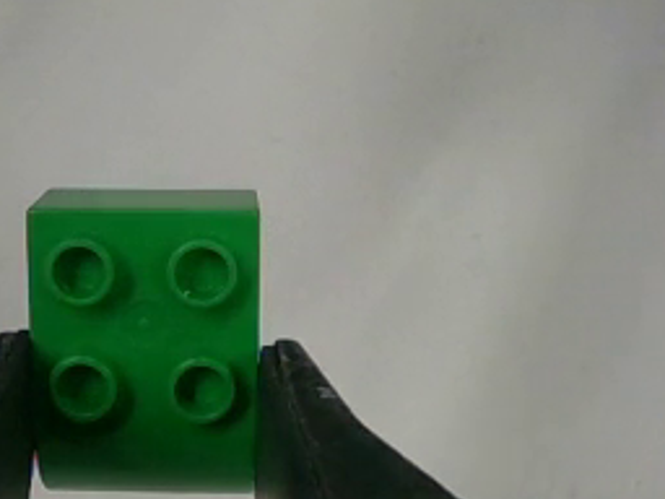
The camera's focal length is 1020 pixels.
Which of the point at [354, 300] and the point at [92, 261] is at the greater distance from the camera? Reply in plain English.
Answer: I'd go with the point at [354, 300].
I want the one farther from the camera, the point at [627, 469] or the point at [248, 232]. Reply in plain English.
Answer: I think the point at [627, 469].
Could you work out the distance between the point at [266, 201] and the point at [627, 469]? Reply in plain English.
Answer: It comes to 0.172 m.
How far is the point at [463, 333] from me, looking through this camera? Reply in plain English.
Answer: It's 0.410 m away.
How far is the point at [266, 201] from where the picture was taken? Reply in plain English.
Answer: 0.424 m or so.
